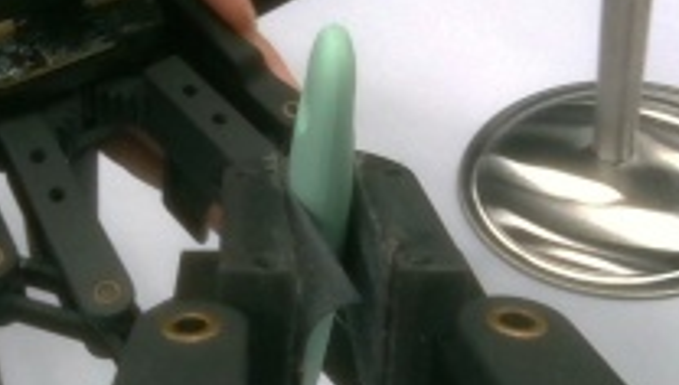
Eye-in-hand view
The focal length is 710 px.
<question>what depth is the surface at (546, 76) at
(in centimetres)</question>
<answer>Maybe 42.6 cm.</answer>
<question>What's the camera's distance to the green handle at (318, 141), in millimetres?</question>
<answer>I'd say 93 mm.</answer>
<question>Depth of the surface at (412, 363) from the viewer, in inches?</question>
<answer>The camera is 3.2 in from the surface at (412, 363).</answer>
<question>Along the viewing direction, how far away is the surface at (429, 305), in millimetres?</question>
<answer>Roughly 78 mm.</answer>
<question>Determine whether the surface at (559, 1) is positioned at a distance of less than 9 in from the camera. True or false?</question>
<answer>False</answer>
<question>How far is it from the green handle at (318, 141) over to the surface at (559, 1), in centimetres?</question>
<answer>Estimated: 42.3 cm.</answer>
